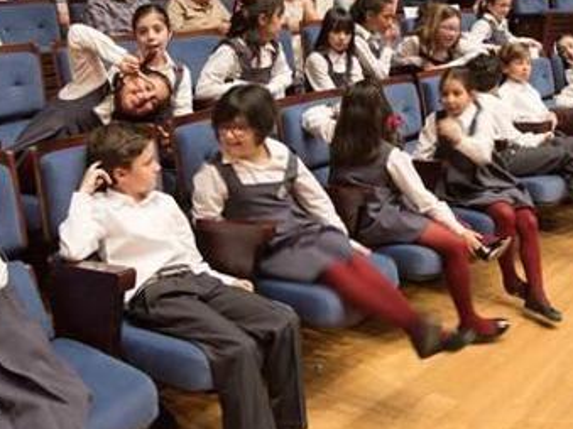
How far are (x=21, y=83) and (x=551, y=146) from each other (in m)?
1.41

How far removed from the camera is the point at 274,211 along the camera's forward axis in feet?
5.73

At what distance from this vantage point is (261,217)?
1744mm

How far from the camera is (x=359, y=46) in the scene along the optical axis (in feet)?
8.81

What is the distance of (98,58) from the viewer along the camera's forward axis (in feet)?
6.99

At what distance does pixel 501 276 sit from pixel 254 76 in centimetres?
84

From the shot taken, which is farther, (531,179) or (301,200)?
(531,179)

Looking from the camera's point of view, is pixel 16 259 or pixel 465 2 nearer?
pixel 16 259

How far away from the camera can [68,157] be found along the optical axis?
5.45 feet

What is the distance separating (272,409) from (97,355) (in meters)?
0.31

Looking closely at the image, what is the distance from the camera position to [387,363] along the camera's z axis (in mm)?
1930

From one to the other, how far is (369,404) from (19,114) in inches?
45.8

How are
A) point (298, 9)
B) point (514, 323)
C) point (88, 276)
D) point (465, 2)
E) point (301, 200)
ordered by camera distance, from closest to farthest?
point (88, 276) → point (301, 200) → point (514, 323) → point (298, 9) → point (465, 2)

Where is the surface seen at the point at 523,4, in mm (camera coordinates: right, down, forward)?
(1113, -987, 4228)

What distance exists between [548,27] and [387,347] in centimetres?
240

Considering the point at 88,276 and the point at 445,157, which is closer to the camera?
the point at 88,276

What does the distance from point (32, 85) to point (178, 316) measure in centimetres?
109

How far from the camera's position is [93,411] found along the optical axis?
4.12 ft

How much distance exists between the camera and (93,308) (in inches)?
57.1

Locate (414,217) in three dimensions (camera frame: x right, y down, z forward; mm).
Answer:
(279, 6, 1947)

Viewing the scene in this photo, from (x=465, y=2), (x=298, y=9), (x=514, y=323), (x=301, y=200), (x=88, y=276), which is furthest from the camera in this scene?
(x=465, y=2)

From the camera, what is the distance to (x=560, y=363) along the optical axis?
1923 mm

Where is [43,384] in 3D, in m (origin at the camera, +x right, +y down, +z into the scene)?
(-0.32, 0.23, 1.21)
